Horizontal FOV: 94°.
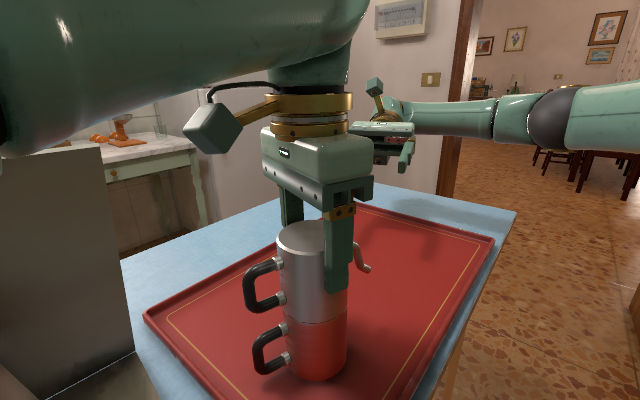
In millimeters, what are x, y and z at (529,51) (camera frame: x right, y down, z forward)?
(3681, -2609, 5217)

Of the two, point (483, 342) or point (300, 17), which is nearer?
point (300, 17)

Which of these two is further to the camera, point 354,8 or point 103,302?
point 103,302

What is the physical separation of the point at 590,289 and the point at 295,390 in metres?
2.059

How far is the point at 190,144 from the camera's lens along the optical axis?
5.343ft

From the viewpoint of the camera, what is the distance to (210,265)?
1.700 ft

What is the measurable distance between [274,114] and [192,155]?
161.8cm

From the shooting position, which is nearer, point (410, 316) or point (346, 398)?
point (346, 398)

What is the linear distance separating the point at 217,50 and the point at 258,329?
33.9cm

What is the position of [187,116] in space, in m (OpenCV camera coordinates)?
(-0.827, -0.521, 1.854)

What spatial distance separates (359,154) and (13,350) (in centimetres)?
29.1

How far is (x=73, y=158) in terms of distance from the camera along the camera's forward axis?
151 millimetres

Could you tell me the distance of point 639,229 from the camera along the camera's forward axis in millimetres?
2284

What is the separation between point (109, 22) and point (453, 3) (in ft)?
6.686

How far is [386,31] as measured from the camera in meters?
1.843

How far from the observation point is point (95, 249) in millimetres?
202

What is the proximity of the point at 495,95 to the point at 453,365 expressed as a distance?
6.231m

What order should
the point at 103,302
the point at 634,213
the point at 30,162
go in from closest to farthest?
the point at 30,162, the point at 103,302, the point at 634,213

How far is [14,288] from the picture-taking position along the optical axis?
182 mm

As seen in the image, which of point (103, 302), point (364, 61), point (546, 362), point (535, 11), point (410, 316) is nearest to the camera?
point (103, 302)

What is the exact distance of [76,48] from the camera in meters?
0.075

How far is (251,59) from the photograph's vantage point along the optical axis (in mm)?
144

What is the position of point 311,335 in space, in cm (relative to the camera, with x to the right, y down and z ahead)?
(-0.8, 12.9, 28.2)
